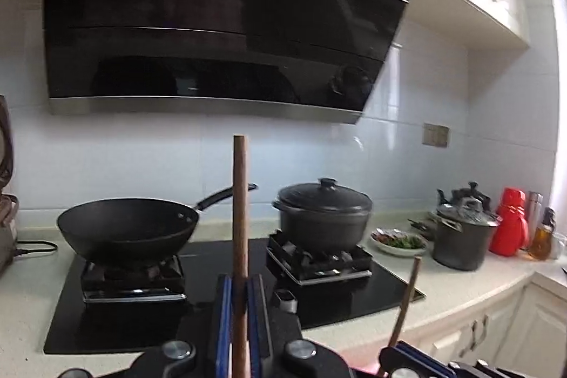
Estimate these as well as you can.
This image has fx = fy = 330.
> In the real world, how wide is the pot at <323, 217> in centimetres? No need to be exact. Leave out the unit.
22
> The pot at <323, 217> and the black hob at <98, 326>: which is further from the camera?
pot
